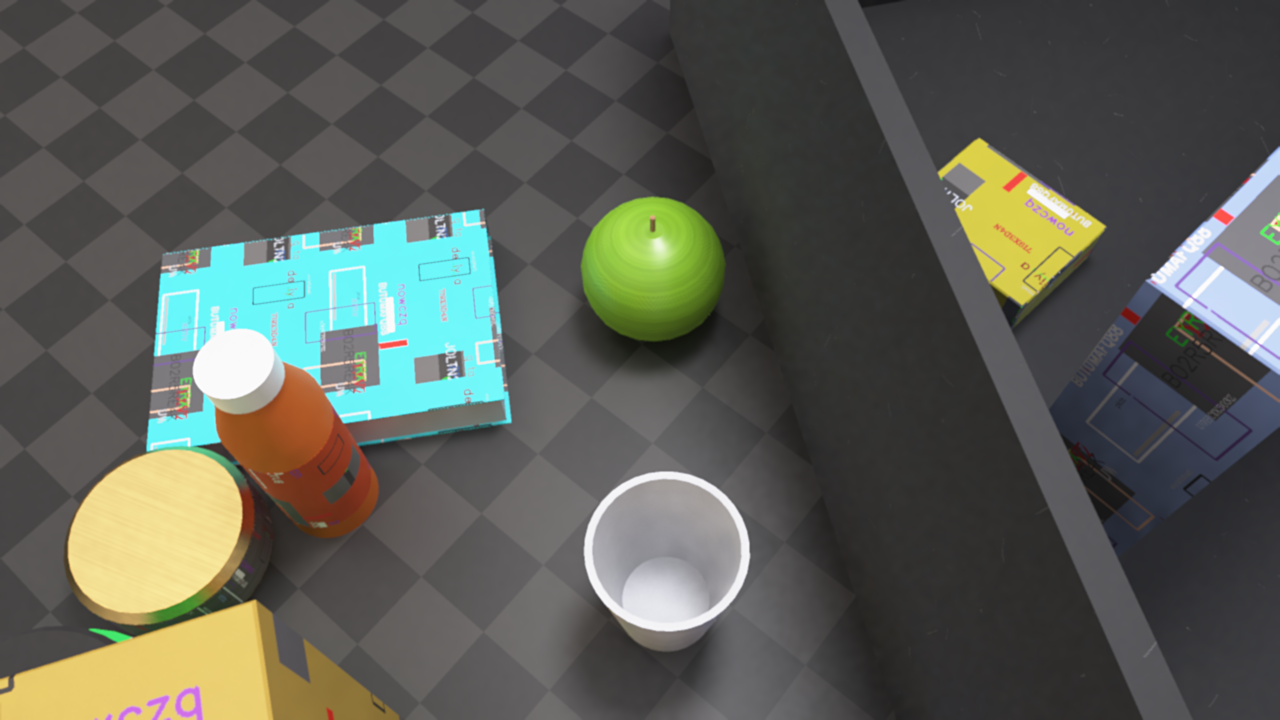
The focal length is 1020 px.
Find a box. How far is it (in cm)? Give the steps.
Pixel: (1017, 227)
Opposite edges: (949, 162), (1061, 280)
Apparent size = √((1061 - 949)² + (280 - 162)²) = 163 px
True size ≈ 8.9 cm
Distance from the camera = focal length × true size / apparent size = 1020 × 8.9 / 163 = 55.7 cm
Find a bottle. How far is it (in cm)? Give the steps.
Pixel: (286, 434)
Opposite edges: (244, 468), (325, 396)
Apparent size = √((325 - 244)² + (468 - 396)²) = 108 px
True size ≈ 4.3 cm
Distance from the camera = focal length × true size / apparent size = 1020 × 4.3 / 108 = 40.6 cm
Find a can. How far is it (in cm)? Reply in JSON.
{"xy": [168, 540], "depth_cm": 45.7}
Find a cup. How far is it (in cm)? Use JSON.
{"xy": [666, 557], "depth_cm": 48.1}
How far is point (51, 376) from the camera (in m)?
0.539
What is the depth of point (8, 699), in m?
0.235
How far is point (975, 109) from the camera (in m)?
0.614
